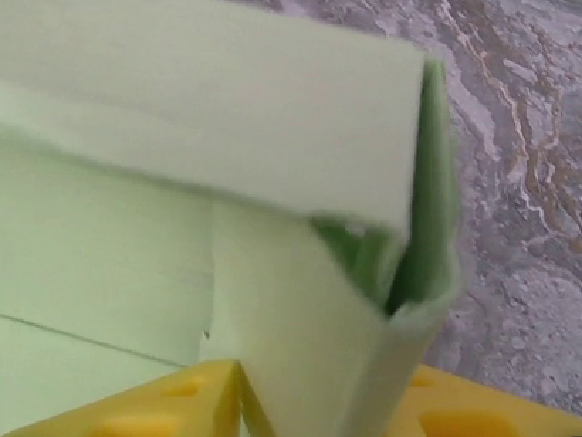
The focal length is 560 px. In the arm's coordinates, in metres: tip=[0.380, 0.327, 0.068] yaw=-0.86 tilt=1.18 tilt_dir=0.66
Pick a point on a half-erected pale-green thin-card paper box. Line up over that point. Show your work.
Half-erected pale-green thin-card paper box: pixel (185, 149)
Spot straight below the gripper: (296, 382)
Offset right in the picture ≈ -0.018 m
Offset up in the picture ≈ 0.006 m
Picture right, in the arm's axes = (cos(yaw), sin(yaw)) = (cos(-0.86), sin(-0.86)) = (0.652, -0.758)
Picture up, in the arm's axes = (-sin(yaw), cos(yaw)) = (0.758, 0.652)
Move = offset right × picture right + offset up × picture up = -0.018 × (0.652, -0.758) + 0.006 × (0.758, 0.652) = (-0.007, 0.018) m
New position = tip + move = (0.380, 0.327) + (-0.007, 0.018) = (0.373, 0.345) m
Length of the move = √((-0.007)² + 0.018²) = 0.019 m
Lined up already (within 0.02 m)? 0.019 < 0.02, so yes
